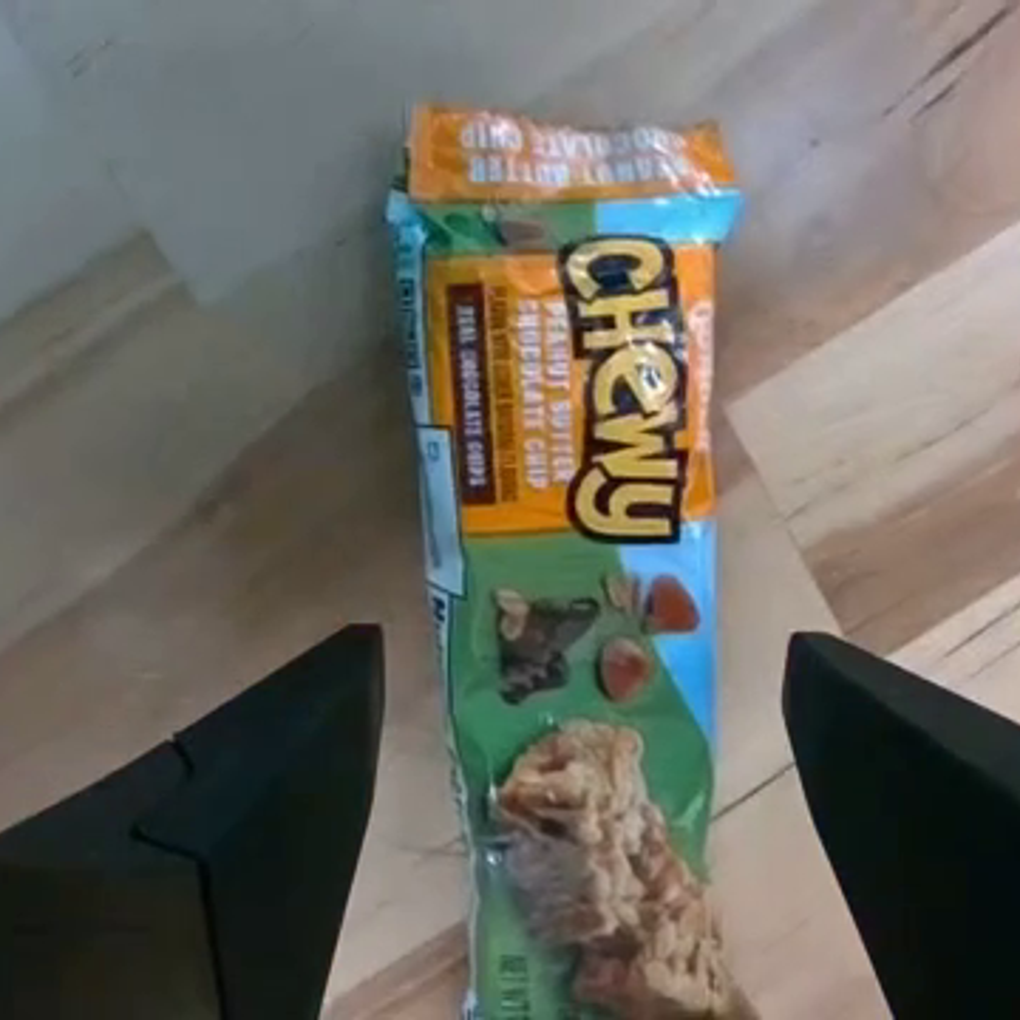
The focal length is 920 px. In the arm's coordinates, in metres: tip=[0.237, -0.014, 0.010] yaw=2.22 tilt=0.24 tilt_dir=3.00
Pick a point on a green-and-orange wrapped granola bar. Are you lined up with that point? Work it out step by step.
Green-and-orange wrapped granola bar: pixel (585, 568)
Spot straight below the gripper: (604, 677)
Offset right in the image ≈ -0.003 m
Offset up in the image ≈ 0.014 m
Image right, in the arm's axes = (cos(yaw), sin(yaw)) = (cos(2.22), sin(2.22)) = (-0.605, 0.797)
Image up, in the arm's axes = (-sin(yaw), cos(yaw)) = (-0.797, -0.605)
Move = offset right × image right + offset up × image up = -0.003 × (-0.605, 0.797) + 0.014 × (-0.797, -0.605) = (-0.009, -0.011) m
Goal = tip + move = (0.237, -0.014) + (-0.009, -0.011) = (0.228, -0.025) m
Length of the move = √((-0.009)² + (-0.011)²) = 0.014 m
Lined up (within 0.02 m)? 0.014 < 0.02, so yes
